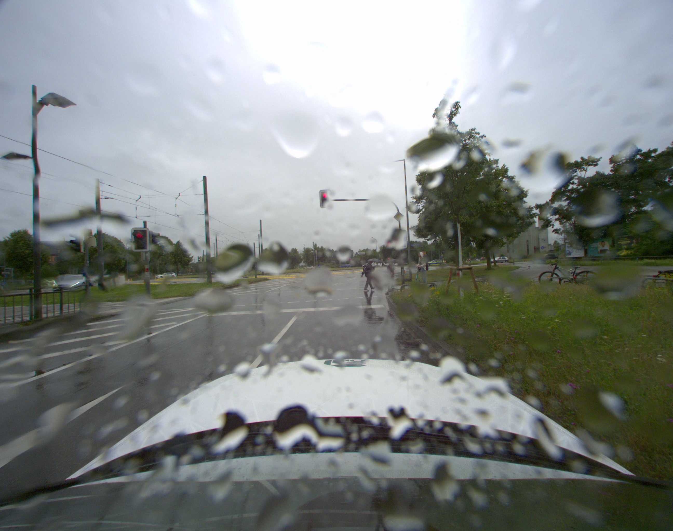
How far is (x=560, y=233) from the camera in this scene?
133 ft

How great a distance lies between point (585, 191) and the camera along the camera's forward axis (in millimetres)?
38768

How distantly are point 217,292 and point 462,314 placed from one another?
1390cm

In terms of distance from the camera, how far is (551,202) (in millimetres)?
42310

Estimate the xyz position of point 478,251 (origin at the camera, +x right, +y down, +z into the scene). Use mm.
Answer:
(17649, -1628, 32299)

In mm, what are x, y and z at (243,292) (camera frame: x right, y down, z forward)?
(-5518, 1569, 14173)

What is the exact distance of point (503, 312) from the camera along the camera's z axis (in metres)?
4.73

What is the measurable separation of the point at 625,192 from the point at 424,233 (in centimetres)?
3509

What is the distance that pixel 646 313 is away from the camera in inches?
167

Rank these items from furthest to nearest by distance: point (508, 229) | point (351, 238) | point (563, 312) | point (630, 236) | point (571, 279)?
1. point (351, 238)
2. point (630, 236)
3. point (508, 229)
4. point (571, 279)
5. point (563, 312)

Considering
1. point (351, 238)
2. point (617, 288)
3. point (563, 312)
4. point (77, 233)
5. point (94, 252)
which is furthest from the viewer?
point (94, 252)

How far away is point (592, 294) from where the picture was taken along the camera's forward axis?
21.6ft

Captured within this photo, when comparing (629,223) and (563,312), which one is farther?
(629,223)

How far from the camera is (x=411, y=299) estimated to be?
682 cm

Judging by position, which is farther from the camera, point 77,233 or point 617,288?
point 77,233

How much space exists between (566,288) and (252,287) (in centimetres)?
1580

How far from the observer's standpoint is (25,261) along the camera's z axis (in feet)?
175

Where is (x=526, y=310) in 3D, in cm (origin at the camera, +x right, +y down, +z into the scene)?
(349, 87, 474)

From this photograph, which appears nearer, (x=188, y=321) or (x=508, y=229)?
(x=188, y=321)

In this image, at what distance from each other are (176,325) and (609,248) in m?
52.5

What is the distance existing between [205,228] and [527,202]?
33115mm

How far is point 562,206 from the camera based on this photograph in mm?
40994

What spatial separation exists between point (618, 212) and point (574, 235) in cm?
524
